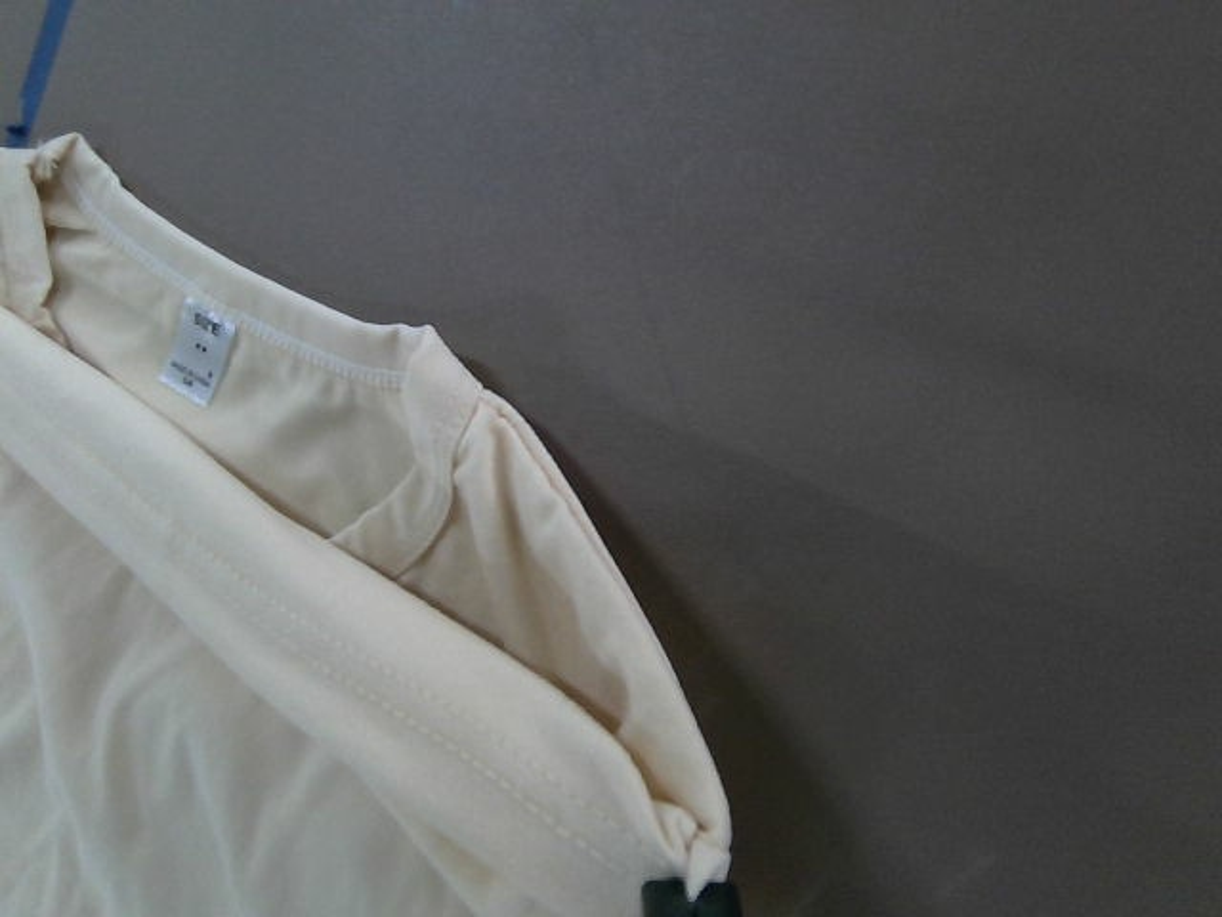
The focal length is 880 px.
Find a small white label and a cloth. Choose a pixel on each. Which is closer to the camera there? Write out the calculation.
Small white label: pixel (193, 371), depth: about 25.4 cm
Cloth: pixel (333, 660), depth: about 20.3 cm
Comparison: 20.3 < 25.4
Closer to the camera: cloth
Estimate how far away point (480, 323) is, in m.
0.22
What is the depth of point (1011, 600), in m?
0.18
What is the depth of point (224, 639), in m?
0.22
